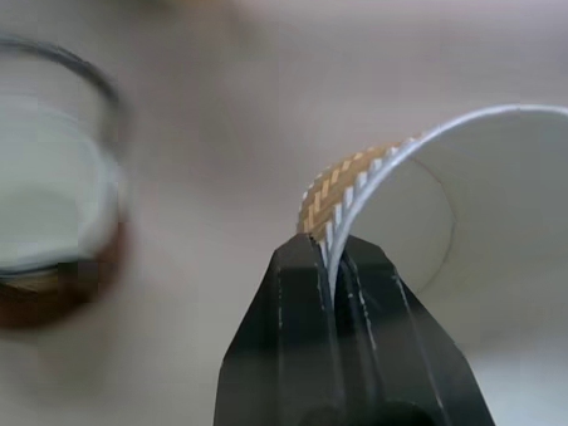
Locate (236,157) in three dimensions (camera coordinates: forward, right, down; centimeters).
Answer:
(33.7, -3.2, -3.8)

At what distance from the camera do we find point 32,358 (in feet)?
0.83

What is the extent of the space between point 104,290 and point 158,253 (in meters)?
0.04

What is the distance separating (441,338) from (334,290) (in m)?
0.02

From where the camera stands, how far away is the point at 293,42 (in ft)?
1.28

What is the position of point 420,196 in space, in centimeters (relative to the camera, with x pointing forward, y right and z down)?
(14.0, 3.8, -0.5)

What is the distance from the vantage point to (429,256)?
0.15 m

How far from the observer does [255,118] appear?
0.35 metres

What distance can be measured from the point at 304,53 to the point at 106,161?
22.8 cm

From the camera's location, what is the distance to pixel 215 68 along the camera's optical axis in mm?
353

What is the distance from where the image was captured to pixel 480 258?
0.14 meters

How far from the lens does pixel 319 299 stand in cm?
6.9

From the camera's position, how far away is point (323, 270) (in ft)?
0.25

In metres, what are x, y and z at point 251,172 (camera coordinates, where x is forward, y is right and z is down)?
(0.338, -0.022, -0.028)

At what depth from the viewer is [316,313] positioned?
0.07m

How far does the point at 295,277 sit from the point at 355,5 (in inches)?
16.22
